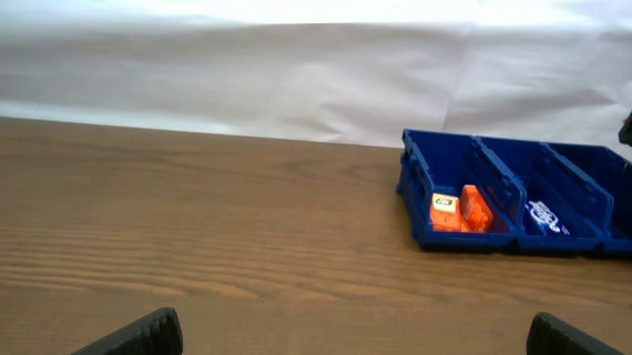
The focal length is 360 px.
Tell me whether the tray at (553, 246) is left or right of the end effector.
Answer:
right
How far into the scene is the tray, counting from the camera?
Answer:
roughly 39 cm
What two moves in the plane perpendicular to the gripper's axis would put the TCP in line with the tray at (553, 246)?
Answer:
21 cm to the right / 14 cm down
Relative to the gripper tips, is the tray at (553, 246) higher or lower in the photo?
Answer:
higher
